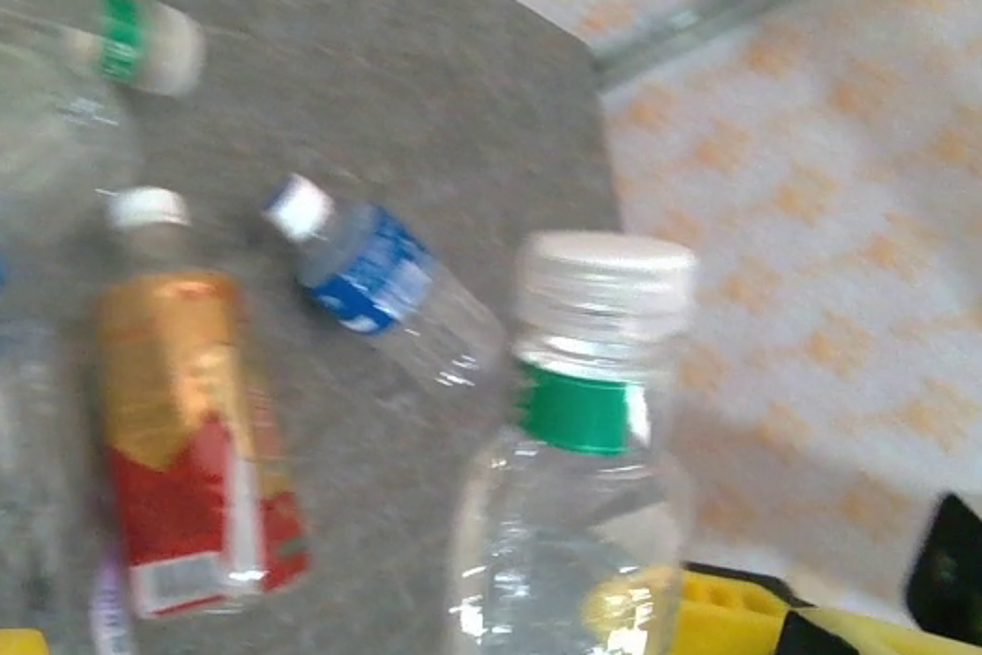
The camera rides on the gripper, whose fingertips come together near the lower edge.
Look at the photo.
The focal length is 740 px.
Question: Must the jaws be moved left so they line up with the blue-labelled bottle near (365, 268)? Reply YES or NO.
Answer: YES

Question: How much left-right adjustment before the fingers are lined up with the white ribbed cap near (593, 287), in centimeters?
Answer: 4.0 cm to the right

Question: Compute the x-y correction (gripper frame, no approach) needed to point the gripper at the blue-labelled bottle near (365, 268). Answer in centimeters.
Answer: 2.5 cm to the left; 5.0 cm down

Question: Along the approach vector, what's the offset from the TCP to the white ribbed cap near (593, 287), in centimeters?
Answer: about 8.5 cm

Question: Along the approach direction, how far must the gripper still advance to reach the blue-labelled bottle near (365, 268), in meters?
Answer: about 0.314 m

